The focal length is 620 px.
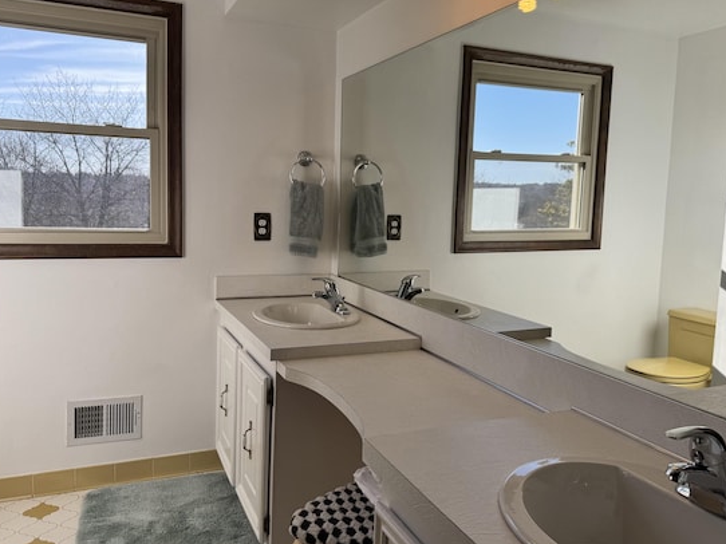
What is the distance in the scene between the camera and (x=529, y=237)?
1717 millimetres

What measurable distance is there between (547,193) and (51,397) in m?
2.22

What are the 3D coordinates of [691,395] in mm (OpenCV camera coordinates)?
(640, 241, 1213)

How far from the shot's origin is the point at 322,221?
9.63ft

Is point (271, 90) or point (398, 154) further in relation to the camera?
point (271, 90)

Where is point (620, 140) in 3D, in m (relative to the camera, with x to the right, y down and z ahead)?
(0.59, -0.30, 1.42)

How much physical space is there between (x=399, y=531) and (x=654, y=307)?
703 mm

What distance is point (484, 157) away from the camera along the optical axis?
6.20 feet

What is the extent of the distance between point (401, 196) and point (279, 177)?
0.77 meters

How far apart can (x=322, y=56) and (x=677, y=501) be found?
2459 millimetres

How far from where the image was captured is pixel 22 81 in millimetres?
2527

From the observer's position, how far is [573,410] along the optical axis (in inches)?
57.7

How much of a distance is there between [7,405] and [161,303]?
0.74 m

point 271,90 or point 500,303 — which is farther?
point 271,90

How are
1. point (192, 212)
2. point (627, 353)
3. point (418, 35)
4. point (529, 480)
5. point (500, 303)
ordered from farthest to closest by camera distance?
point (192, 212), point (418, 35), point (500, 303), point (627, 353), point (529, 480)

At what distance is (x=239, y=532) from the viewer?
2420 millimetres

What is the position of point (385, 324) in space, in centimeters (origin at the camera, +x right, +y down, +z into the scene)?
(8, 20, 239)

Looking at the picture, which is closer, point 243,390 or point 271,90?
point 243,390

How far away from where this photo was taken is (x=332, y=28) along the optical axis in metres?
2.90

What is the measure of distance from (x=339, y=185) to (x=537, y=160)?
141 cm

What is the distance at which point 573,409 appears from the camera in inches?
57.8

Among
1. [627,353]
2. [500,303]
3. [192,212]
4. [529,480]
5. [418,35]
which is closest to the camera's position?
[529,480]

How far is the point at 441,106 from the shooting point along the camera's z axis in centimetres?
209
